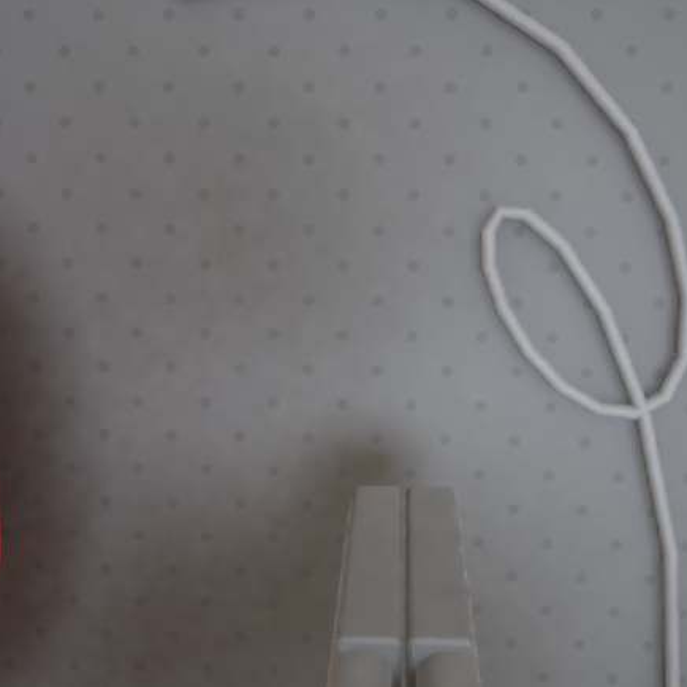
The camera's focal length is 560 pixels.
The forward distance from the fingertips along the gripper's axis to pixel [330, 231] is 2 in.
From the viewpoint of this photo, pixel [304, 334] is 5 in away.
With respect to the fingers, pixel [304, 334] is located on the left.
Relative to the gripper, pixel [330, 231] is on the left.
